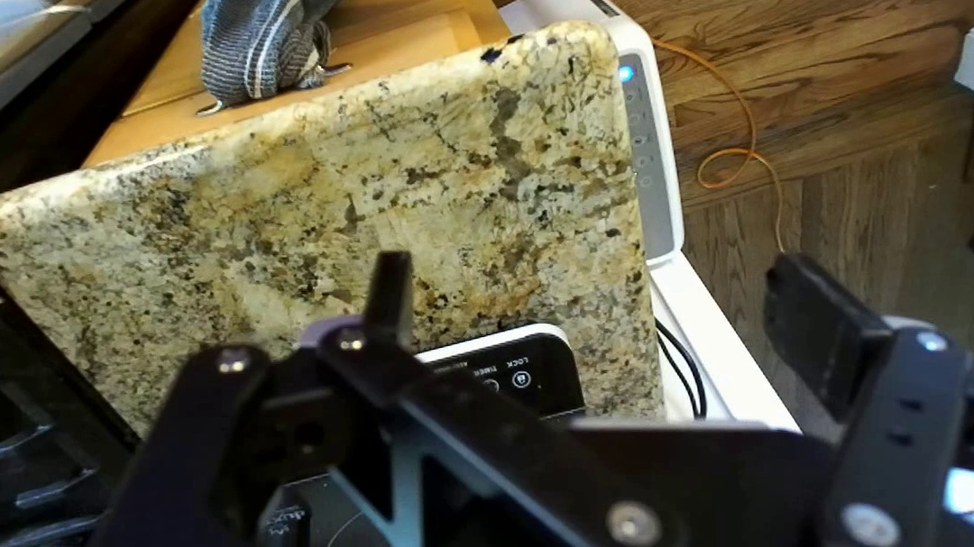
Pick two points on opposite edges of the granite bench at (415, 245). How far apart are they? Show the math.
Actual span ≈ 42.9 cm
Edges: (16, 301), (638, 215)
Span in pixels = sqrt((638 - 16)^2 + (301 - 215)^2) = 628 px
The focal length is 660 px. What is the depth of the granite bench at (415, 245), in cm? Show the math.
Distance = focal length * actual span / span in pixels = 660 * 42.9 / 628 = 45.1 cm
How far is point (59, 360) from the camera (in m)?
0.471
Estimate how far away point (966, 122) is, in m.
1.640
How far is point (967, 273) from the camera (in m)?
1.964
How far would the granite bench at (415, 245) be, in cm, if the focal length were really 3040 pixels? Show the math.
Distance = focal length * actual span / span in pixels = 3040 * 42.9 / 628 = 207.7 cm
